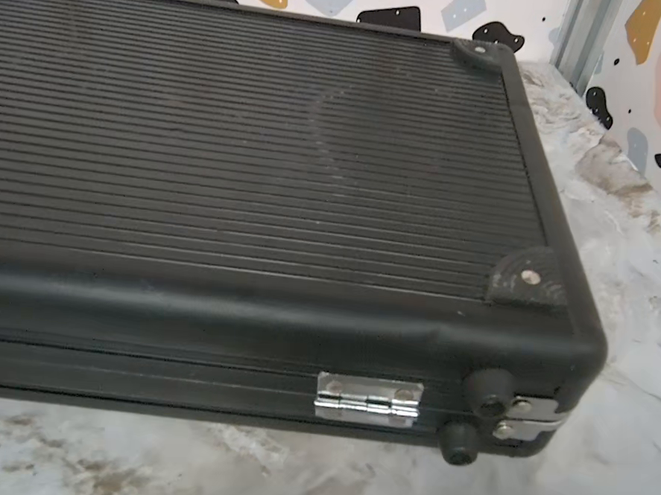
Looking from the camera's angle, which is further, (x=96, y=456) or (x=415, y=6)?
(x=415, y=6)

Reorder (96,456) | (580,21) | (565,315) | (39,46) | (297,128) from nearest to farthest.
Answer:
(565,315), (96,456), (297,128), (39,46), (580,21)

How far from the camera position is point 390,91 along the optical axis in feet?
0.766

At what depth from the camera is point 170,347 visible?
14.9 cm

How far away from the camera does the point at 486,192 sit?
18.5 cm

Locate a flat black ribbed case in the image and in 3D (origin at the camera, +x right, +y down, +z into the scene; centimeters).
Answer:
[128,176], at (-6.6, -2.1, 17.6)

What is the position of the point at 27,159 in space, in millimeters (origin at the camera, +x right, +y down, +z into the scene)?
(-99, -26, 178)

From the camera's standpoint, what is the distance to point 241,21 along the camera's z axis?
27.0 cm

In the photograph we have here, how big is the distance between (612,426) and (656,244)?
0.420 feet

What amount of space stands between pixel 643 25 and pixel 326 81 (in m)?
0.309

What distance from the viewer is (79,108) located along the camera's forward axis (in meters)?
0.203

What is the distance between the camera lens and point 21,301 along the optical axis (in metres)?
0.145

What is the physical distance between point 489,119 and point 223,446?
0.167 metres

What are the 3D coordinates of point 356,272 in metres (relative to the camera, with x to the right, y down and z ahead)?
(0.008, 0.008, 0.152)

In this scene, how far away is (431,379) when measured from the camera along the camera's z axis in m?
0.145

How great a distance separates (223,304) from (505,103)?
0.164 m

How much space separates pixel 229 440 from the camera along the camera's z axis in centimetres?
17.5

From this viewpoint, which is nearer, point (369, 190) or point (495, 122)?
point (369, 190)
